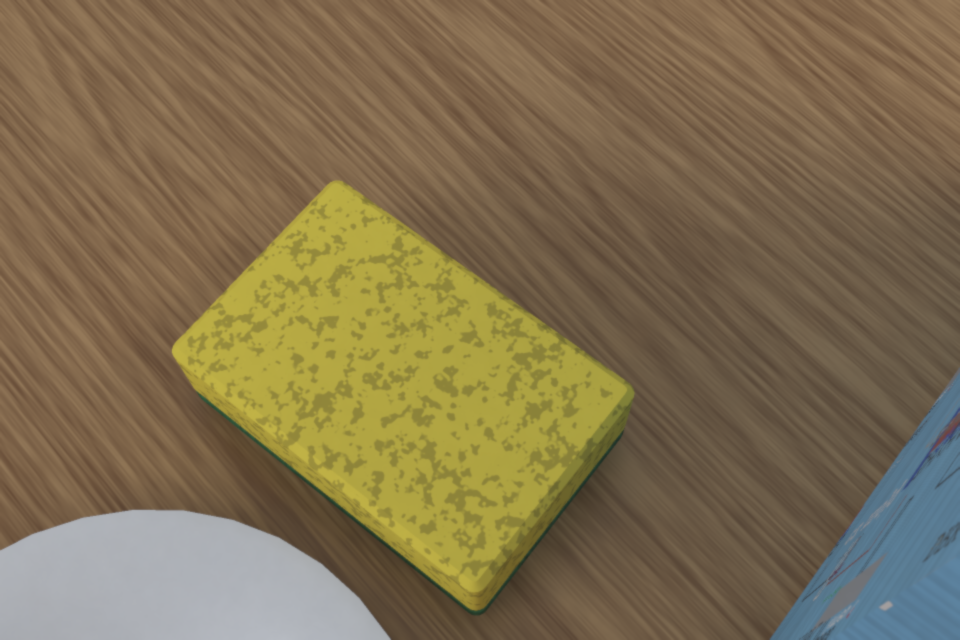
What's the depth of the spot at pixel [442, 248] in this frame in millimetres? Approx. 345 mm.
Between the spot at pixel [841, 569] and the sponge at [407, 392], what's the distance in millimetres? Approx. 107 mm.
From the camera, how far is the spot at pixel [299, 573] in millimetres? Approx. 291 mm.
Of the sponge at [407, 392] and the spot at pixel [194, 231], which has the smaller depth? The sponge at [407, 392].
Depth estimate for the spot at pixel [841, 569], please. Report lengths in millimetres. Approx. 252 mm.
What's the range from the camera to the spot at pixel [687, 320] in millimetres? Approx. 334 mm.
the camera and the spot at pixel [339, 64] less than 200 mm apart? No.
What distance is the spot at pixel [317, 138] from the camera at in millimetres? Approx. 360 mm.
